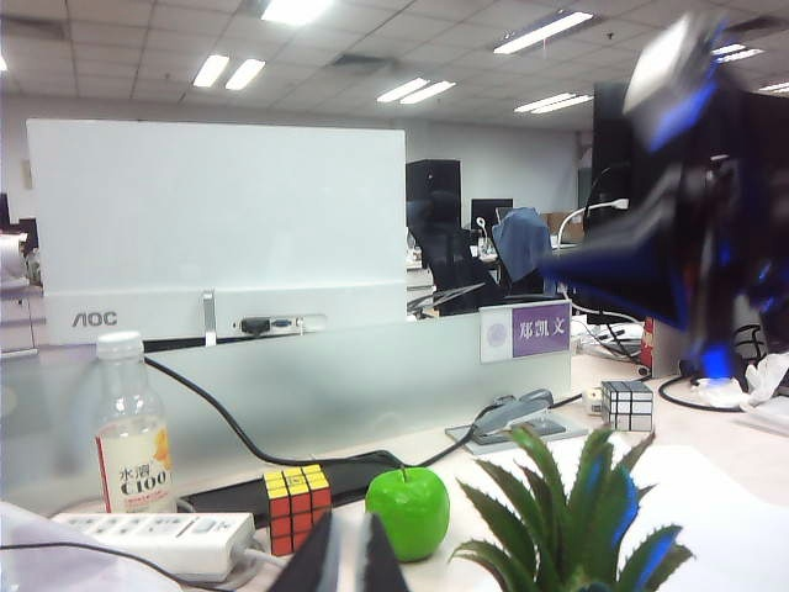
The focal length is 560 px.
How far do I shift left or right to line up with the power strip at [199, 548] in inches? 6.4 in to the left
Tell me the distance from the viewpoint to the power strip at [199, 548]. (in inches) around 18.2 in
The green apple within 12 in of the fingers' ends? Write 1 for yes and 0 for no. 0
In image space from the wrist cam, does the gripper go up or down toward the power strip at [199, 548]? down
